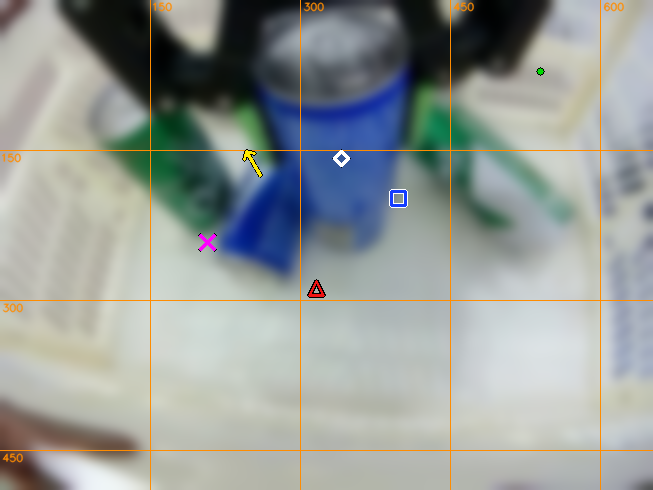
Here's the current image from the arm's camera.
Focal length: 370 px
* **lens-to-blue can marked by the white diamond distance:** 12 cm.
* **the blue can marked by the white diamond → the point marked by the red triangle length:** 14 cm.
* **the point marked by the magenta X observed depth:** 27 cm.
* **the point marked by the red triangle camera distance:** 25 cm.
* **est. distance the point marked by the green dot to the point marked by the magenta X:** 29 cm.
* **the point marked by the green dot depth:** 23 cm.
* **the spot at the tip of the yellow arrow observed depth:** 30 cm.
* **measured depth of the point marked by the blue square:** 27 cm.
